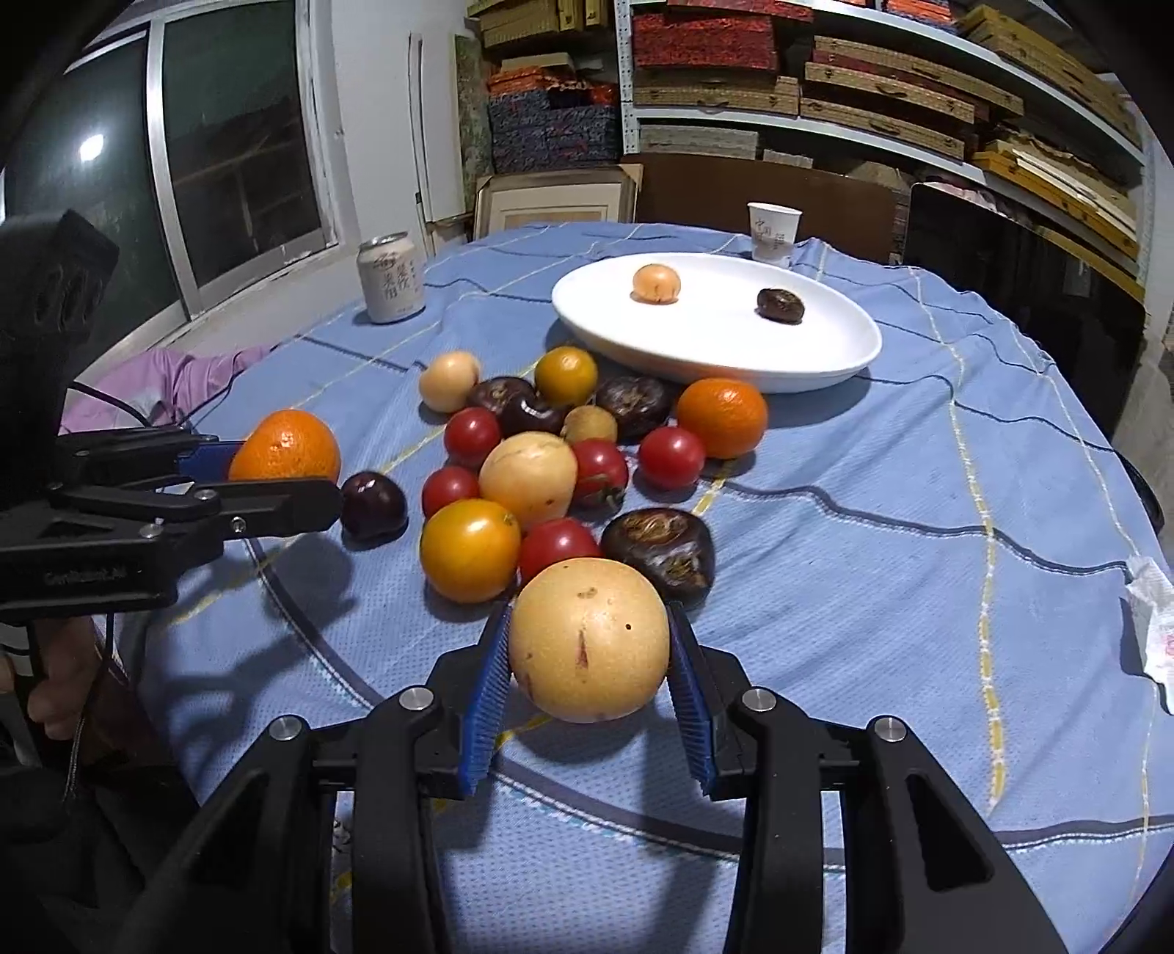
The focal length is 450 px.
Operator: Taking horizontal pixel position as a number rising toward the right, does the paper cup score lower than the pale yellow fruit seen at column 589, row 639?
Robot: No.
Operator: If you stood in front of the camera looking at it, would the white oval plate seen at column 830, row 346 be on your right?
Robot: No.
Operator: Which side of the frame, left or right, holds the paper cup?
Robot: Right.
Operator: Would rotating the camera to the left push the white oval plate seen at column 830, row 346 further from the centre of view?
Robot: Yes.
